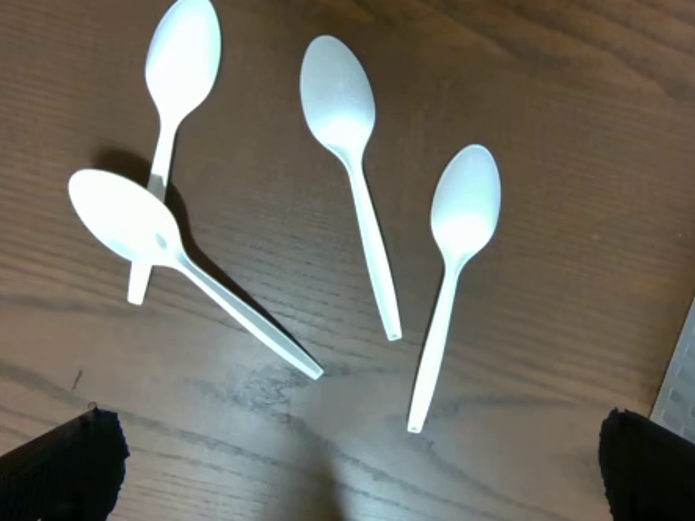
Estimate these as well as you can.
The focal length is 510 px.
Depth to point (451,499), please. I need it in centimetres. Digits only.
31.1
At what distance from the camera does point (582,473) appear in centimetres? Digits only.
30.8
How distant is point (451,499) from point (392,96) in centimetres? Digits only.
24.1
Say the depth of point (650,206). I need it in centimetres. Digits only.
28.0
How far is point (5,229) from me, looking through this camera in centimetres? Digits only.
28.3
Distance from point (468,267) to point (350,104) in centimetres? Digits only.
11.0
